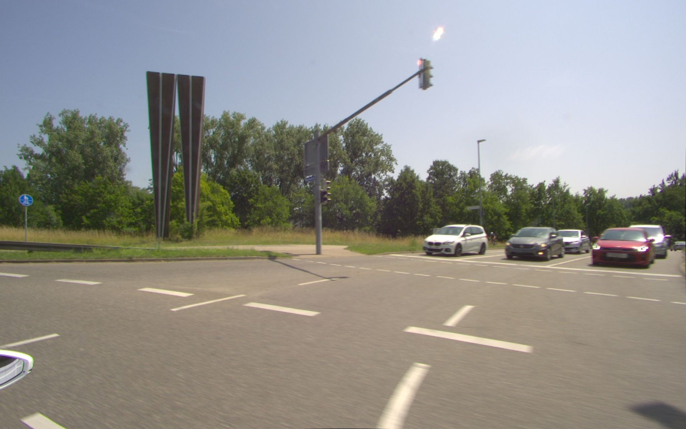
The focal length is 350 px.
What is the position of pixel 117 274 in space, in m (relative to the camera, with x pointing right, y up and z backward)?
(-6.06, -1.38, -9.39)

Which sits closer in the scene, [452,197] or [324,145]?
[324,145]

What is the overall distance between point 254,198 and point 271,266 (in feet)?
194

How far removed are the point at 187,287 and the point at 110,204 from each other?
57.3 m

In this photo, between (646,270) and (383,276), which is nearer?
(383,276)

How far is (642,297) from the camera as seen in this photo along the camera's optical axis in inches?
281

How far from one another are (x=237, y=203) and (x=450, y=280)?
63103 millimetres

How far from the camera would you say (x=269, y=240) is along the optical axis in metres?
23.7

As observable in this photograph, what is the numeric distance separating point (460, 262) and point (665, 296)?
7.51 meters

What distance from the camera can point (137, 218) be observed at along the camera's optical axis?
59.2 m

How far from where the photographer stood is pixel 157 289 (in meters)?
7.52

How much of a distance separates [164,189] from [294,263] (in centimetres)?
1723

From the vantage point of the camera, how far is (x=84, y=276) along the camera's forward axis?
9215mm

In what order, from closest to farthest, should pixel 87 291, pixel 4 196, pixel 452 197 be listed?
1. pixel 87 291
2. pixel 4 196
3. pixel 452 197

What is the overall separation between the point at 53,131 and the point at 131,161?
13.4m

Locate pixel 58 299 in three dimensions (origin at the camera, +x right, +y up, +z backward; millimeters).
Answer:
(-5291, -1408, -6518)

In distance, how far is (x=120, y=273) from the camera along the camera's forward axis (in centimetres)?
959

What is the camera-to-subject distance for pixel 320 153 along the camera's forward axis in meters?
16.3

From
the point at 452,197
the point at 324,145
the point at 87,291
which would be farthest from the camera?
the point at 452,197

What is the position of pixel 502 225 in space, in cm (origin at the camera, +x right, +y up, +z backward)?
(2909, -83, -6428)

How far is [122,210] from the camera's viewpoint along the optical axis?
5575 cm

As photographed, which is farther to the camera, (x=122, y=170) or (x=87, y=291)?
(x=122, y=170)

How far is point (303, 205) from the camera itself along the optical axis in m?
67.5
